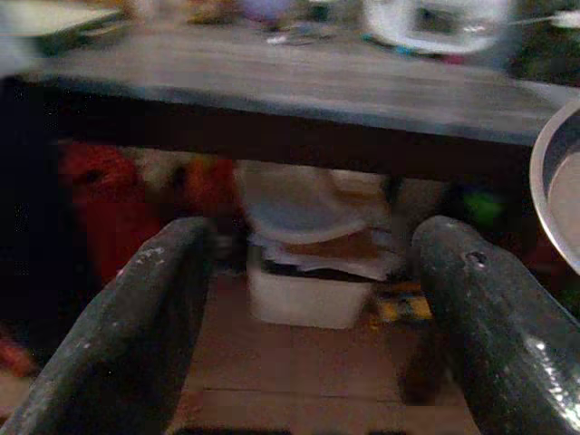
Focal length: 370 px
As seen in the photo, which lies farther from the camera: point <521, 116> or the white box located at <299, 294>?
Answer:
white box located at <299, 294>
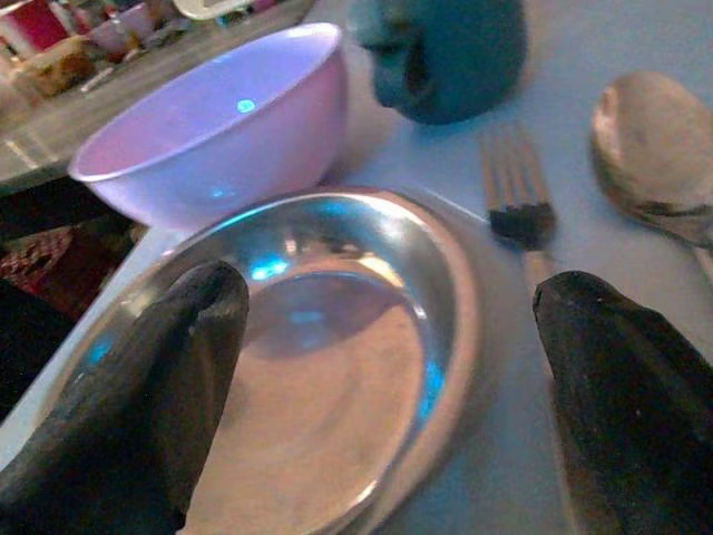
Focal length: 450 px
As seen in the photo, which lies farther from the camera: the fork located at <516, 201> or point <455, 153>?
Answer:
point <455, 153>
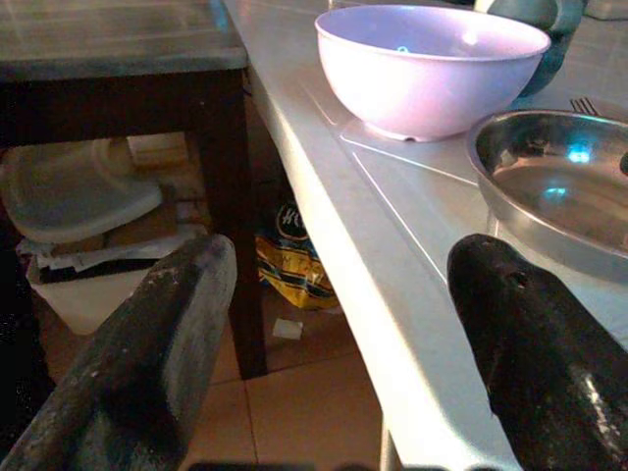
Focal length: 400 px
As seen in the photo, which lies farther from the camera: point <284, 318> or the bowl located at <433, 64>?
Answer:
point <284, 318>
